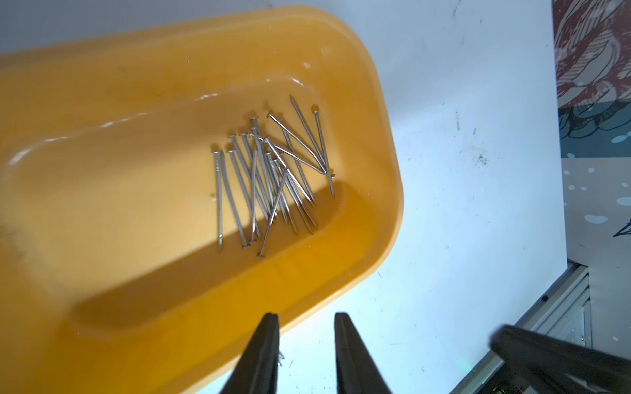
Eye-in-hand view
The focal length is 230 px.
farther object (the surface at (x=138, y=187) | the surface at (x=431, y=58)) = the surface at (x=431, y=58)
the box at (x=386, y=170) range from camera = 16.8 cm
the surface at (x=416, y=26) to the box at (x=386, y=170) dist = 17.2 cm
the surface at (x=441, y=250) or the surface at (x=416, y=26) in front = the surface at (x=416, y=26)
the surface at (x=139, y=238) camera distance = 16.0 cm
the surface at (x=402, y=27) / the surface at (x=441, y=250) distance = 24.4 cm
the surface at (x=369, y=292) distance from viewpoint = 25.6 cm
